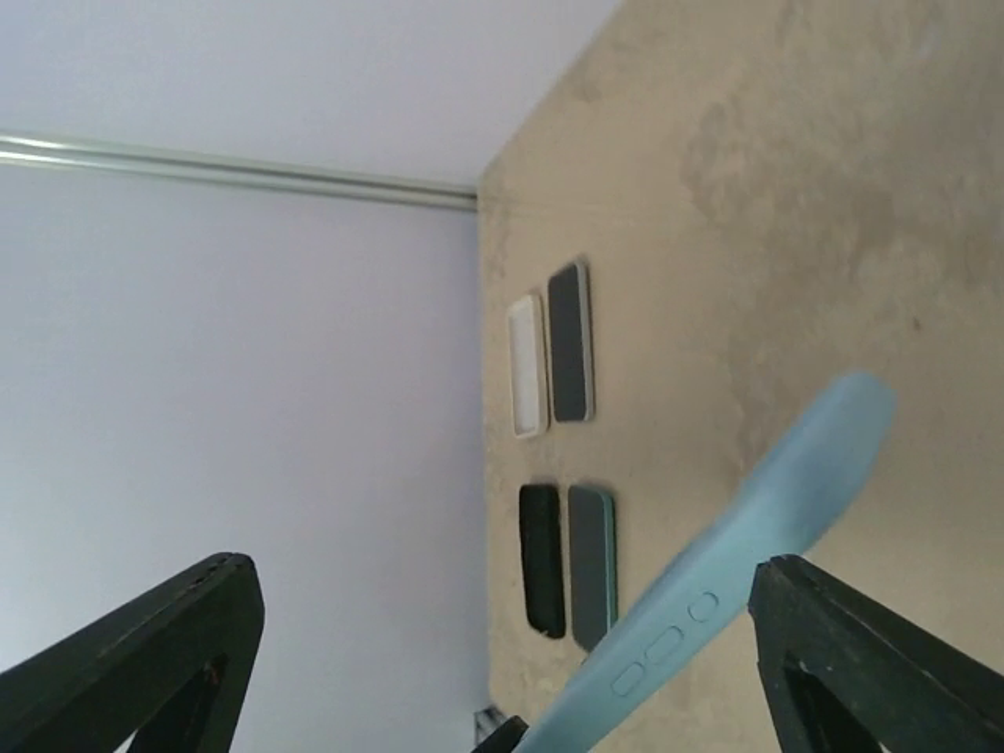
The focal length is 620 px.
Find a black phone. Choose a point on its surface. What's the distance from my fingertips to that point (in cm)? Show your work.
Where the fingertips would meet: at (506, 586), depth ≈ 9.6 cm
Black phone: at (538, 498), depth ≈ 63.2 cm
Forward = object depth - fingertip depth = 63.2 - 9.6 = 53.6 cm
Right of the fingertips ≈ 3.7 cm
Down from the fingertips ≈ 9.5 cm
Total distance = √(forward² + right² + down²) = √(53.6² + 3.7² + 9.5²) = 54.6 cm
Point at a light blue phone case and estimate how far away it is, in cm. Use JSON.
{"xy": [695, 603], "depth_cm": 11.6}
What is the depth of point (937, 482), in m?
0.27
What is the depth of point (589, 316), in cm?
55.9
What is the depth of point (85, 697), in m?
0.06
